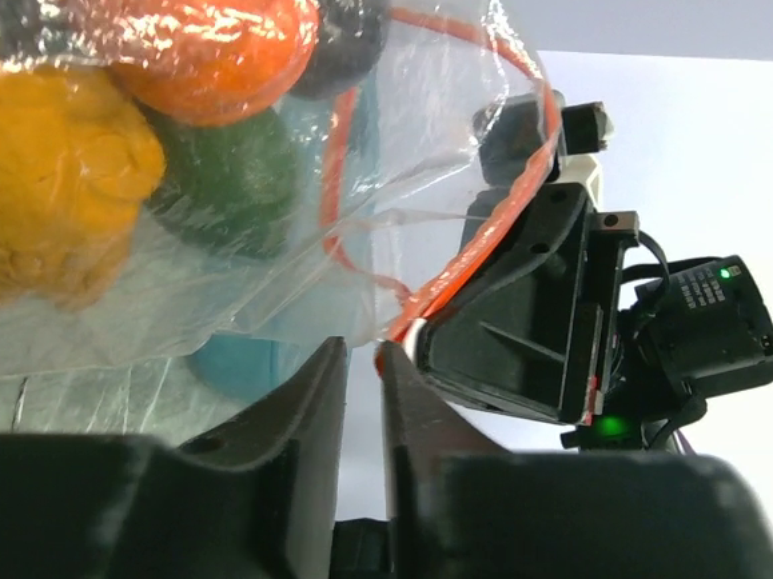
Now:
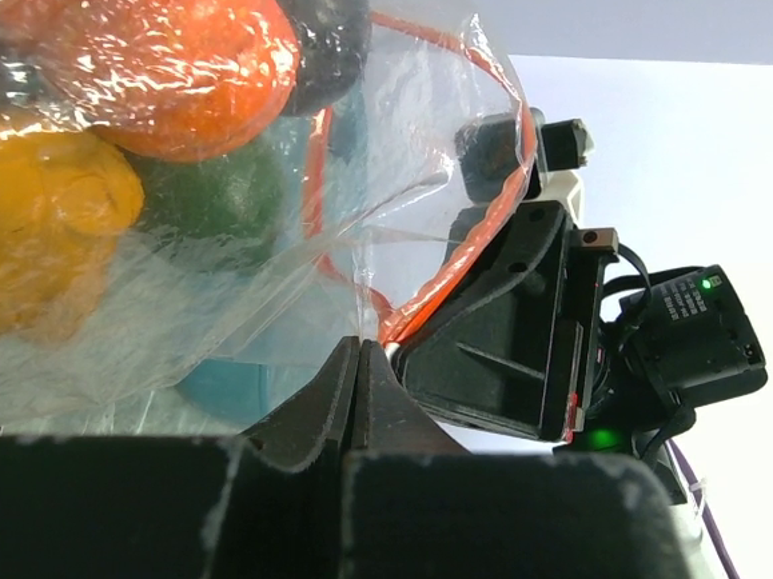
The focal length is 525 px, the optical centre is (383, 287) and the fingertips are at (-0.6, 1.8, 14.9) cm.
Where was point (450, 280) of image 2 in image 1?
[477, 256]
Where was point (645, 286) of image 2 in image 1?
[663, 274]
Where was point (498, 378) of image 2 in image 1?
[518, 359]
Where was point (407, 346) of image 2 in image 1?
[434, 322]
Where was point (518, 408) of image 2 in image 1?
[538, 390]
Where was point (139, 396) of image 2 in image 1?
[154, 371]
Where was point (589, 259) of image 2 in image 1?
[609, 243]
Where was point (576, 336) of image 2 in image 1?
[596, 319]
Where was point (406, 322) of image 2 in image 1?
[432, 298]
